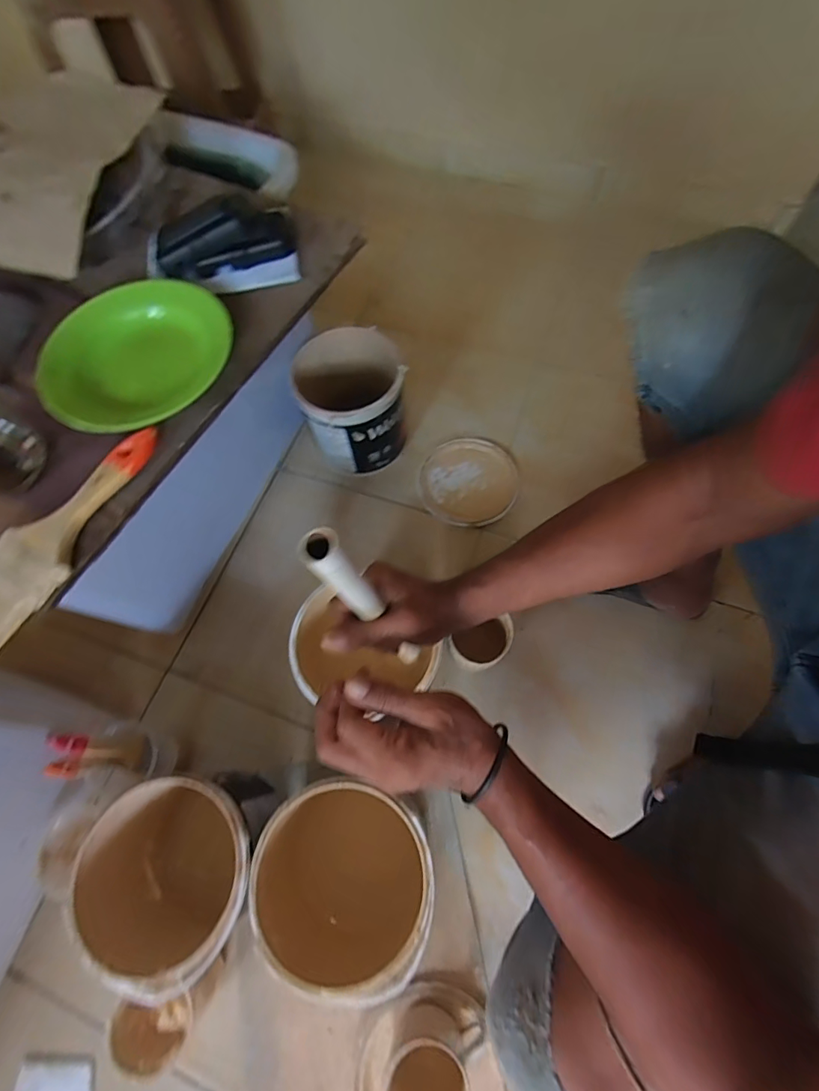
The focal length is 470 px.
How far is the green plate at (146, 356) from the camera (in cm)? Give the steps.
Opposite edges: (38, 356), (229, 356)
True span ≈ 17.6 cm
Apparent span = 229 - 38 = 191 px
Distance = focal length × true span / apparent span = 470 × 17.6 / 191 = 43.3 cm
